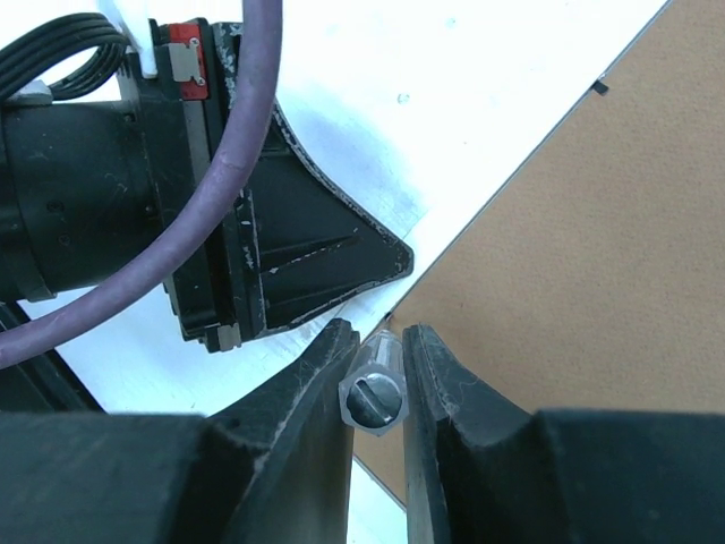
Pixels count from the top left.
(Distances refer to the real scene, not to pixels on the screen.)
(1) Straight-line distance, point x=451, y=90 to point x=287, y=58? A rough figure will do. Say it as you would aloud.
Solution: Nine centimetres.
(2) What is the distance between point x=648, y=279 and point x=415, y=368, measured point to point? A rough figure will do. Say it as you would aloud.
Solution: Fifteen centimetres.
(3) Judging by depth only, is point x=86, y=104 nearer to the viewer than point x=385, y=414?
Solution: No.
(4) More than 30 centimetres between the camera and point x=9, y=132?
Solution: No.
